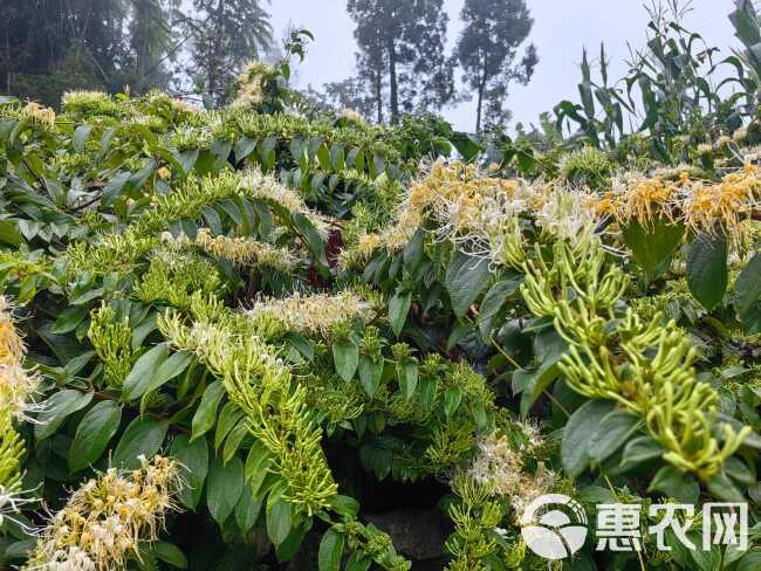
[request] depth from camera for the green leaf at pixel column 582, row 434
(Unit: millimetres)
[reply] Close to 842 mm.
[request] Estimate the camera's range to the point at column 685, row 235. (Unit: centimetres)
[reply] Maybe 119.8 cm.
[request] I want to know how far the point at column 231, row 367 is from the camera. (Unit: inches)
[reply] Roughly 43.0 in.
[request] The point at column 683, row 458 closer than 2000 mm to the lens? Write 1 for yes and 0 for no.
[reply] 1
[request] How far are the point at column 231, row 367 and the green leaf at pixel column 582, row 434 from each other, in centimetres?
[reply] Approximately 48.0 cm.
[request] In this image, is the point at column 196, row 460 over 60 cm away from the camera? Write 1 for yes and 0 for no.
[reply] 1
